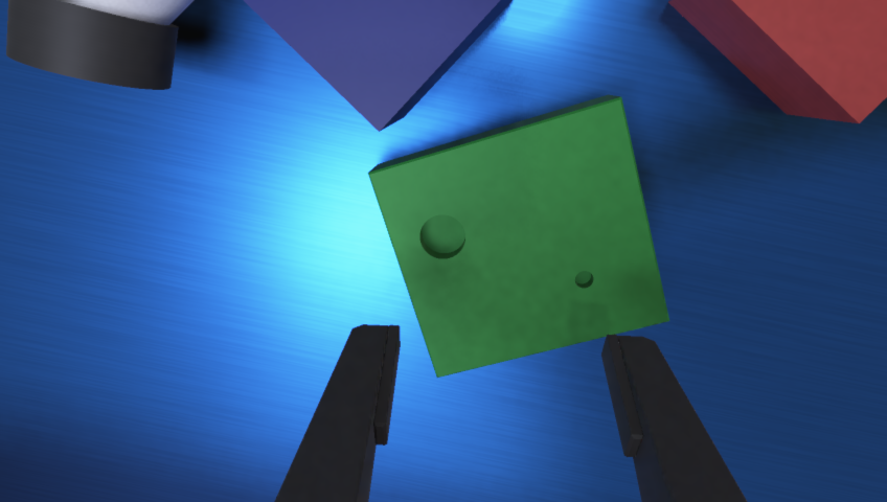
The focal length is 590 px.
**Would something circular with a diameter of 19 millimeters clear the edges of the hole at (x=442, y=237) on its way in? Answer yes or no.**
No.

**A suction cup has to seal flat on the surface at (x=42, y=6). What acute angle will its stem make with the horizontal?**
Around 87°.

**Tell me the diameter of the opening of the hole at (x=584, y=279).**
Around 5 millimeters.

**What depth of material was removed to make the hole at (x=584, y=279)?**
Around 3 millimeters.

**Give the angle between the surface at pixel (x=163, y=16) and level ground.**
Around 86°.

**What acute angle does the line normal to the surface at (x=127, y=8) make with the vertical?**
Around 57°.

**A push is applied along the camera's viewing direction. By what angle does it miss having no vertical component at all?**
Around 73°.

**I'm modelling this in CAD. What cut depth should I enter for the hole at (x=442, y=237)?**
Around 5 millimeters.

